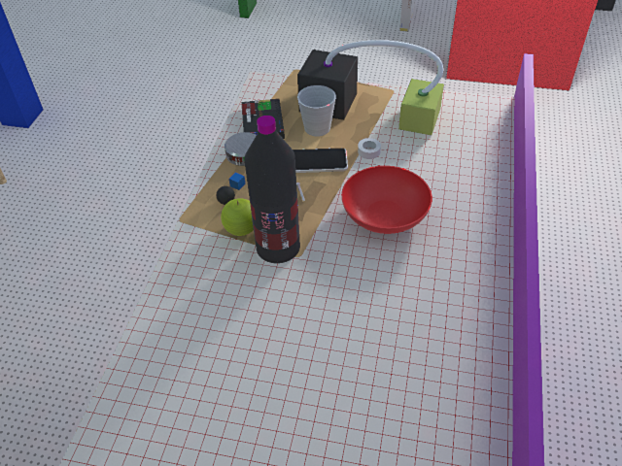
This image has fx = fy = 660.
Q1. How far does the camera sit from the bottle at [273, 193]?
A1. Roughly 1.14 m.

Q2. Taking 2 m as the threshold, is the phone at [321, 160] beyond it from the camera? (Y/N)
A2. N.

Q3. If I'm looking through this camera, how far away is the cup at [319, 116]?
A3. Roughly 1.48 m.

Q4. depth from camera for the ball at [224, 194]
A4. Roughly 1.36 m.

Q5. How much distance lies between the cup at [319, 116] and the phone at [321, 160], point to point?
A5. Roughly 0.10 m.

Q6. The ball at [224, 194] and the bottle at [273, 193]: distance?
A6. Roughly 0.25 m.

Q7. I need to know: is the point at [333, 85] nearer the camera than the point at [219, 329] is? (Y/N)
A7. N.

